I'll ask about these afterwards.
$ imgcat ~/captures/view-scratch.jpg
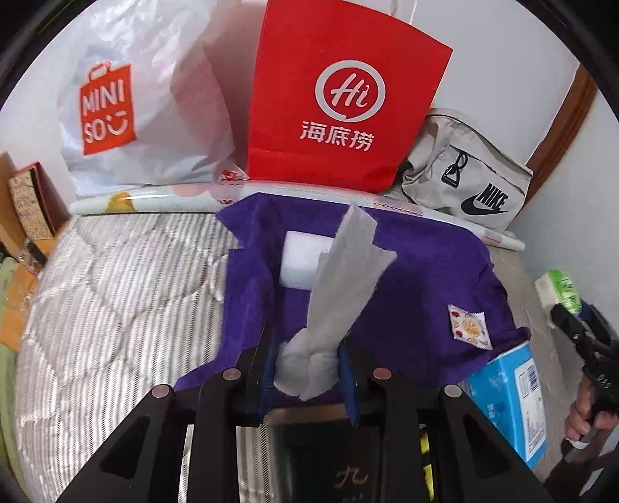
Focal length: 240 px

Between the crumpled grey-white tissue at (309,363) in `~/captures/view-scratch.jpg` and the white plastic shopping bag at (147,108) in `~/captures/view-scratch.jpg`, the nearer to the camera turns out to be the crumpled grey-white tissue.
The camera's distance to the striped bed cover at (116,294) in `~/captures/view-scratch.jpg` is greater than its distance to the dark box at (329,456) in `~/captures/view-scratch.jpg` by 3 inches.
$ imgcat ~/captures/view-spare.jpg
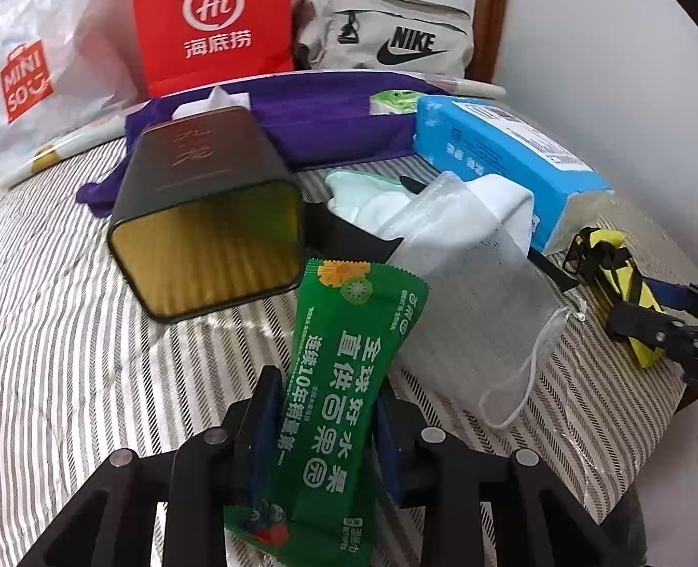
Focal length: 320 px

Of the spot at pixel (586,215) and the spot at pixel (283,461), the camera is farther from the spot at pixel (586,215).
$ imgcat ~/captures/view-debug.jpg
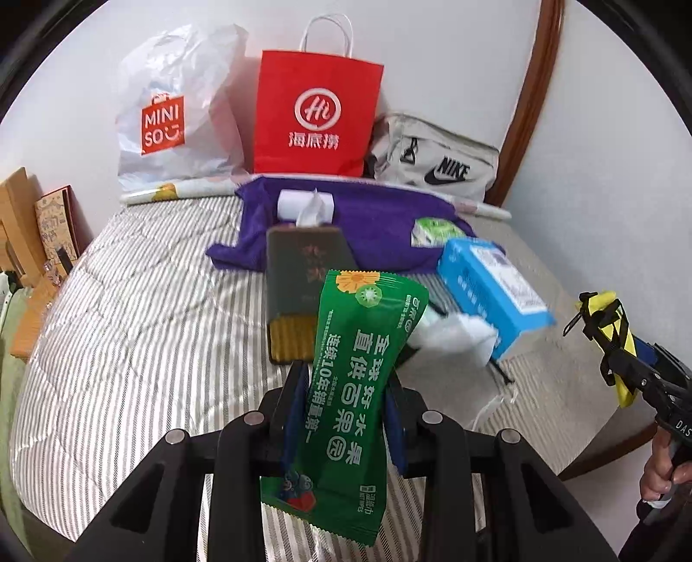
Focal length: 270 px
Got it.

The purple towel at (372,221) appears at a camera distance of 16 inches.
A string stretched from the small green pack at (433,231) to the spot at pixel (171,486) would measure 16 inches.
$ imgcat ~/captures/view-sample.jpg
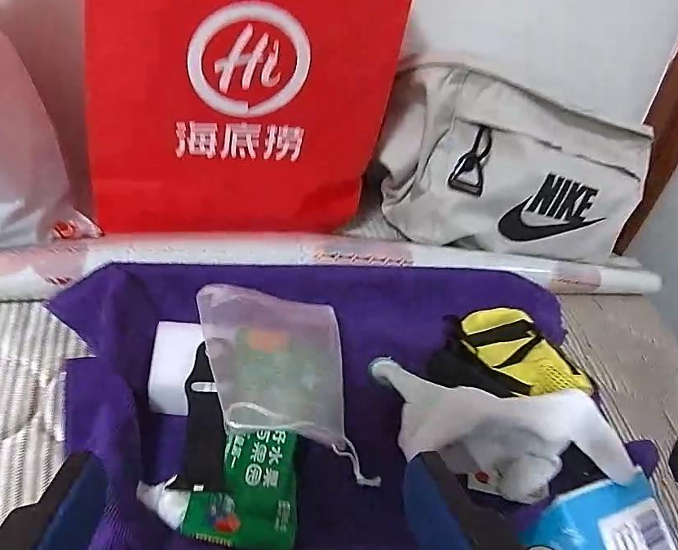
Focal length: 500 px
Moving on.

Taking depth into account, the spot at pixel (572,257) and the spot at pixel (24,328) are 20 inches apart.
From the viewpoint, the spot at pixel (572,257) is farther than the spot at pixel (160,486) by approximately 11 inches.
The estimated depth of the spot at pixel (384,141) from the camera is 17 inches.
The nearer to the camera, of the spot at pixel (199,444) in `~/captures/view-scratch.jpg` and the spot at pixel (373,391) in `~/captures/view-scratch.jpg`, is the spot at pixel (199,444) in `~/captures/view-scratch.jpg`.
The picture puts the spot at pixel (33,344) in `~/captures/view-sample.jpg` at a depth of 11 inches.
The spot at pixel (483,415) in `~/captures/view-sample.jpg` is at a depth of 10 inches.
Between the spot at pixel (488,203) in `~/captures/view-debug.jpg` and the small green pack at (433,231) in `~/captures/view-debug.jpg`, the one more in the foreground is the small green pack at (433,231) in `~/captures/view-debug.jpg`.
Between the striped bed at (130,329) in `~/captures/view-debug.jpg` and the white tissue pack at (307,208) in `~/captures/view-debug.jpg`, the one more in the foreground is the striped bed.
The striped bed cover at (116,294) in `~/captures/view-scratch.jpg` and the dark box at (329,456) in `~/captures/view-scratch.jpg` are 9 inches apart.
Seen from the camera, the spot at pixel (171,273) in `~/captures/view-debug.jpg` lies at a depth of 10 inches.
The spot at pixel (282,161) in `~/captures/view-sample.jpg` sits 15 inches from the camera.
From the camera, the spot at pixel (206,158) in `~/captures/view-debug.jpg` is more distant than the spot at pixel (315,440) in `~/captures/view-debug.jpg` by 11 inches.
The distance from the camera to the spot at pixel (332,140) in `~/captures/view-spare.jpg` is 9 inches.
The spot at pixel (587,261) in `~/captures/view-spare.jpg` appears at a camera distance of 7 inches.
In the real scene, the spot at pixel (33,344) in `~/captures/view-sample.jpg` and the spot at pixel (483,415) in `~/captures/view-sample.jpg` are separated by 11 inches, point to point.
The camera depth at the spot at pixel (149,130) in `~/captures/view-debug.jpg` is 11 inches.
